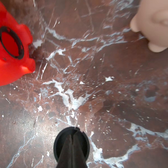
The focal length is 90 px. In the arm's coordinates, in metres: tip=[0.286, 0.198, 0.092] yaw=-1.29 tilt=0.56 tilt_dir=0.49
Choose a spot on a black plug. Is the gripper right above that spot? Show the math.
Black plug: at (58, 143)
Where the gripper would land: (77, 117)
Gap right in the picture ≈ -0.013 m
Gap up in the picture ≈ -0.005 m
Picture right, in the arm's axes = (cos(yaw), sin(yaw)) = (cos(-1.29), sin(-1.29)) = (0.277, -0.961)
Picture up, in the arm's axes = (-sin(yaw), cos(yaw)) = (0.961, 0.277)
Move = gap right · picture right + gap up · picture up = -0.013 · (0.277, -0.961) + (-0.005) · (0.961, 0.277) = (-0.008, 0.011) m
Goal = tip + move = (0.286, 0.198) + (-0.008, 0.011) = (0.278, 0.209) m
Distance to move = √((-0.008)² + 0.011²) = 0.014 m
Lined up (within 0.02 m)? 0.014 < 0.02, so yes
